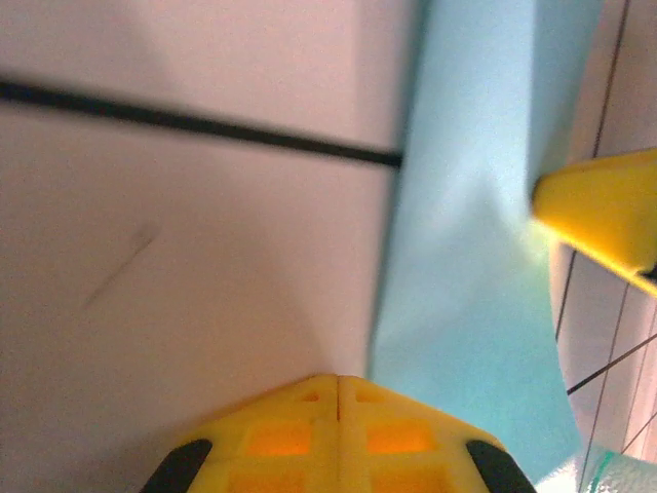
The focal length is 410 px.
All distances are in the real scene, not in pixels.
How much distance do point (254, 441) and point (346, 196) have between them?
0.050 m

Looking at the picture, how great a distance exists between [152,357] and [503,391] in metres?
0.134

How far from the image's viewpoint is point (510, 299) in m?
0.144

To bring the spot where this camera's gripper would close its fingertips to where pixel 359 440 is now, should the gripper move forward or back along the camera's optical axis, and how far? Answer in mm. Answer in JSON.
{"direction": "back", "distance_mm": 29}

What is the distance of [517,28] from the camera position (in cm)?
11.4

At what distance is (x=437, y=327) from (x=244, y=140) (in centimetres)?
7.8

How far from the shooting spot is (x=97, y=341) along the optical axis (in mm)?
60

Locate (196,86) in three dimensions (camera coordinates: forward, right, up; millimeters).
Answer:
(62, -20, 25)

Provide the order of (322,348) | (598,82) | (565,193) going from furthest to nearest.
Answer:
(598,82), (565,193), (322,348)

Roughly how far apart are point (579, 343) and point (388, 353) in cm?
15.5

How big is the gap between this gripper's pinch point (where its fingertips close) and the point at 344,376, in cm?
0.8

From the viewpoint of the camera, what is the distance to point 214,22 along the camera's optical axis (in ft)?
0.203

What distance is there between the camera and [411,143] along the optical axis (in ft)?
0.312

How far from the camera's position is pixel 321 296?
0.286ft

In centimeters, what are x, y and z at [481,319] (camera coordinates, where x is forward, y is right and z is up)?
(13.3, 5.1, -2.3)

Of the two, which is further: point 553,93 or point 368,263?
point 553,93

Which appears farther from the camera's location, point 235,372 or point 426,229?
point 426,229

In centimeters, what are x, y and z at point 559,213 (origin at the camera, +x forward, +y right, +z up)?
(13.3, 7.7, 1.2)

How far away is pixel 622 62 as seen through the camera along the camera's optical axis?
169 millimetres

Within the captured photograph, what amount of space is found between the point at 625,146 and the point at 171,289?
0.715 ft

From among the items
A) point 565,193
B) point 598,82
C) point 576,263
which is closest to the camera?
point 565,193

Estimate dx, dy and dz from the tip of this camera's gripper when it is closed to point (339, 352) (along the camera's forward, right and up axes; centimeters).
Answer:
(0.0, 0.2, 1.0)

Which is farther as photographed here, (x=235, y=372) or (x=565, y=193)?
(x=565, y=193)

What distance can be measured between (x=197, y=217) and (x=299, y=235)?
0.069ft

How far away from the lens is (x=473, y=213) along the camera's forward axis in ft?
0.388

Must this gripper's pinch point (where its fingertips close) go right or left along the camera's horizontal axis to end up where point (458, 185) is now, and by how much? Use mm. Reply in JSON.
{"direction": "right", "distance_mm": 35}

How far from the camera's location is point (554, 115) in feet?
0.459
